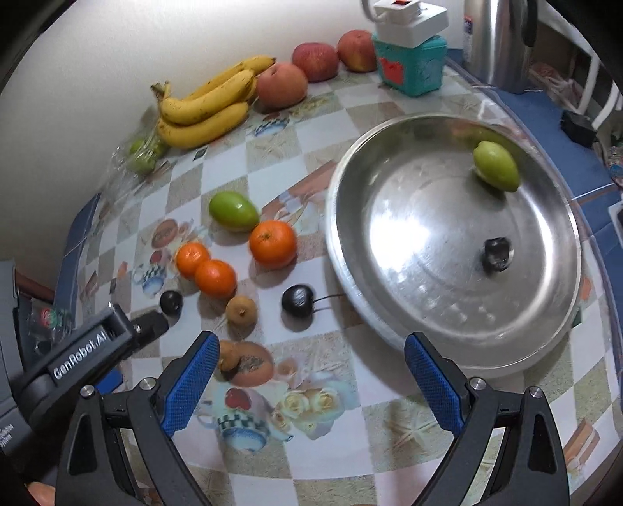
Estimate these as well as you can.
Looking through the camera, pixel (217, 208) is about eight inches away.
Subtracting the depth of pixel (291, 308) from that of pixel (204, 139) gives five inches.
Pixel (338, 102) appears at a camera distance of ten inches.
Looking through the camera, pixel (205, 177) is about eleven inches away.
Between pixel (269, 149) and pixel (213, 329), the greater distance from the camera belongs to pixel (269, 149).
